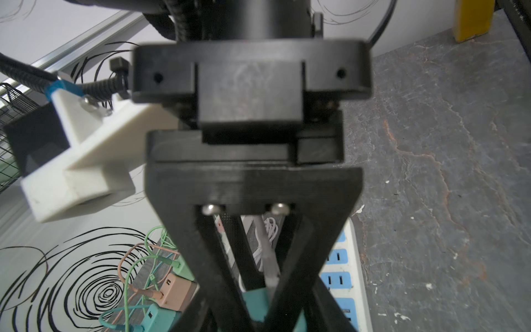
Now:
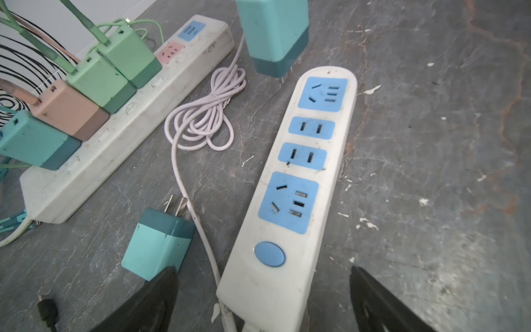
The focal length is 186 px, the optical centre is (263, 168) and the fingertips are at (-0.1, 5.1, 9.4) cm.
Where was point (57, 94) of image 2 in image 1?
[171, 285]
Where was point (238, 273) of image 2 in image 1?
out of view
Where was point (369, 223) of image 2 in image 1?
[402, 316]
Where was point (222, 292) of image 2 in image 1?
out of view
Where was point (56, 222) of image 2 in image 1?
out of view
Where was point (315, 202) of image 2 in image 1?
[356, 314]
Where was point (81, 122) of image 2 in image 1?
[183, 298]
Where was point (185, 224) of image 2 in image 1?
out of view
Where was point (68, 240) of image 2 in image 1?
out of view
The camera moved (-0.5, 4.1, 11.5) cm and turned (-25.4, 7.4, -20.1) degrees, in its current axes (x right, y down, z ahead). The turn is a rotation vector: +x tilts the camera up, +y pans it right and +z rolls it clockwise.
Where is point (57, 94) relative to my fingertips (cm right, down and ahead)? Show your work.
Same point in image 1: (171, 285)
Lens distortion: small
Corrected for the turn = (171, 285) rotated by (25.4, -7.4, 20.1) degrees = (133, 157)
Parallax in x = 133 - 57 = 76 px
Pixels from centre = 133 - 263 = -130 px
Depth = (focal length * move right - pixels from centre * move ahead) / parallax = (186 * (-0.5) - (-130) * 11.5) / 76 = (-93 - (-1495)) / 76 = 1402 / 76 = 18.4 cm
Right of the camera ≈ -20.6 cm
Down from the camera ≈ -6.9 cm
From the fingertips = (right, down, depth) - fingertips = (-20.6, -6.9, 18.4) - (-0.1, 5.1, 9.4) = (-20.5, -12.0, 9.0) cm
Between the fingers? no
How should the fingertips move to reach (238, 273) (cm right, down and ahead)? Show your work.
Same point in image 1: out of view, so can't triangulate
Estimated depth ≈ 11.5 cm
Right of the camera ≈ -1.6 cm
Down from the camera ≈ 6.1 cm
From the fingertips = (right, down, depth) - fingertips = (-1.6, 6.1, 11.5) - (-0.1, 5.1, 9.4) = (-1.5, 1.0, 2.1) cm
Between the fingers? no
